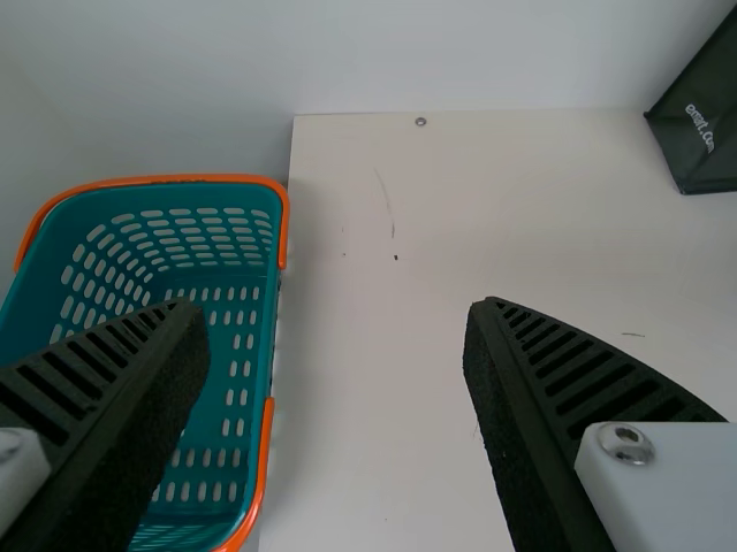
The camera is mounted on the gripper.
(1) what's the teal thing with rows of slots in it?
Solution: It's a plastic basket.
(2) Guess how far the spot at (561, 465) is from the lens. Tell me briefly.
Solution: 70 mm, roughly.
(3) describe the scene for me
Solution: An open gripper with dark ridged fingers looks down on a white tabletop with some scuffs and dark marks. A teal plastic basket with orange handles sits on the left, partly behind one finger. A dark item with light lettering is cut off at the top right, and a plain pale wall runs along the back.
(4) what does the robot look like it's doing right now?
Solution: No clear task is visible; the gripper is open and empty above the work area.
